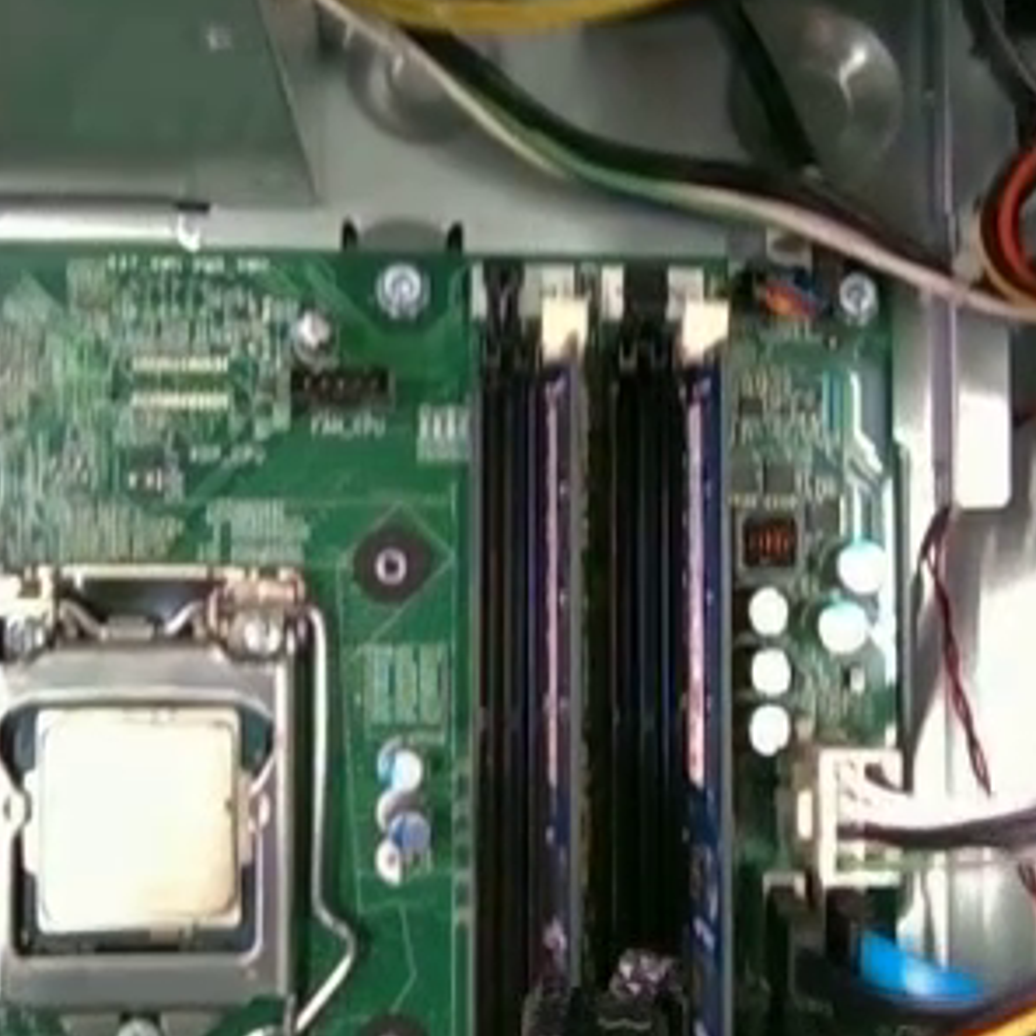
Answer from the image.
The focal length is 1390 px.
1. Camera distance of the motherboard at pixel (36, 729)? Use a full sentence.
The motherboard at pixel (36, 729) has a depth from the camera of 20.8 cm.
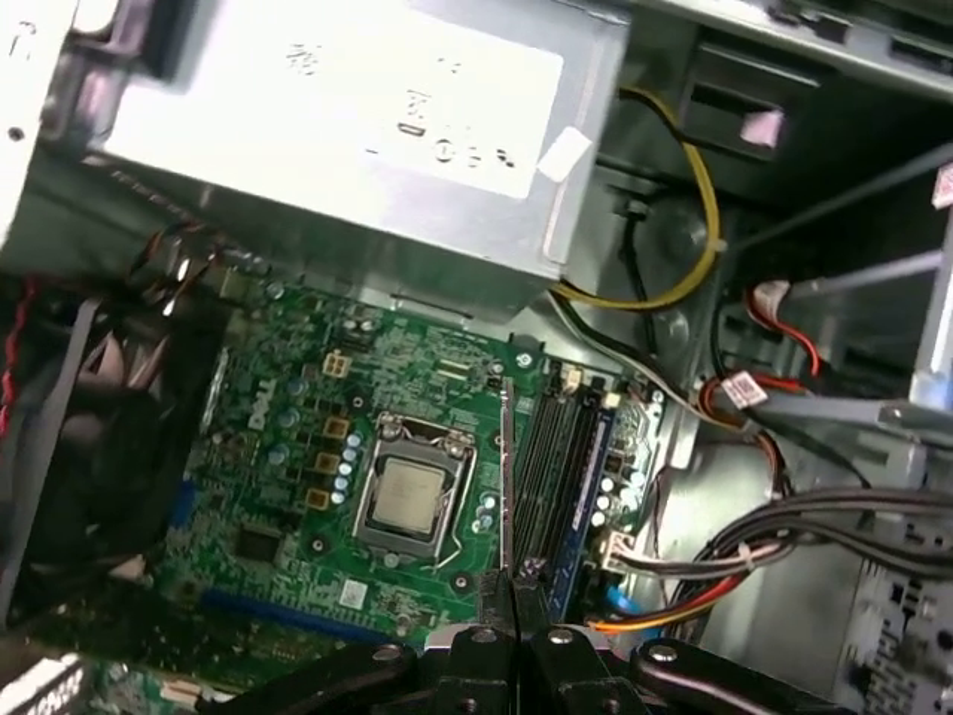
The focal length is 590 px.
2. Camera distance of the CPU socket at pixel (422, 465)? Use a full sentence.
The CPU socket at pixel (422, 465) has a depth from the camera of 29.8 cm.
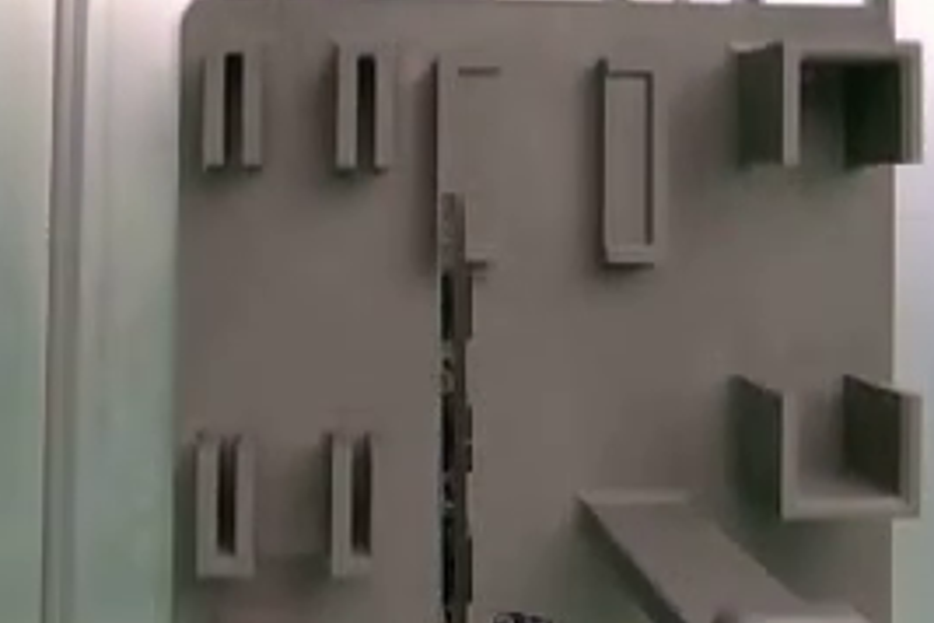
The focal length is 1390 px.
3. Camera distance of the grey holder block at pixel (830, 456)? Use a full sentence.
The grey holder block at pixel (830, 456) has a depth from the camera of 39.5 cm.
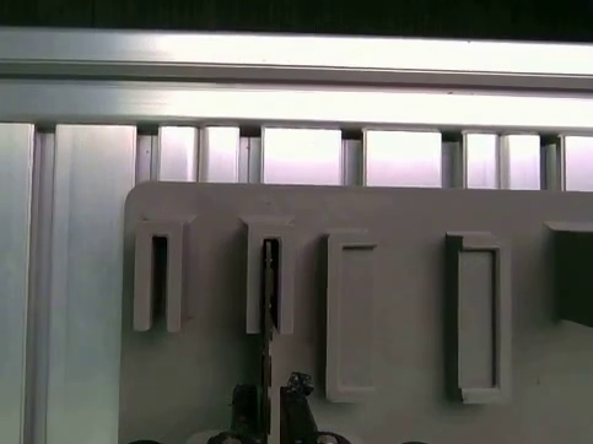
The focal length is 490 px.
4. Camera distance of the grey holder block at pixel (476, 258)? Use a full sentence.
The grey holder block at pixel (476, 258) has a depth from the camera of 17.2 cm.
